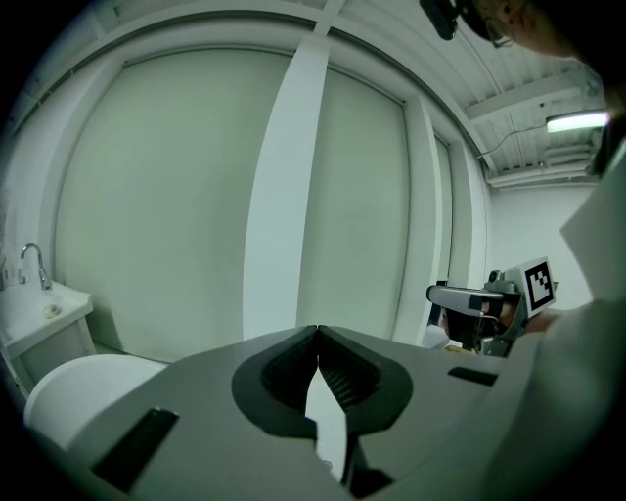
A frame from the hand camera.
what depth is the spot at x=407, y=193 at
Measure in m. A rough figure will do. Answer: 0.98 m.
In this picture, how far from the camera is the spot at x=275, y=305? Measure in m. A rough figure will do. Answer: 0.53 m.
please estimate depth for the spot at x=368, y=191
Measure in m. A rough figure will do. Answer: 0.86 m.
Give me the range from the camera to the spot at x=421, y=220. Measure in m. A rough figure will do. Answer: 0.91 m.
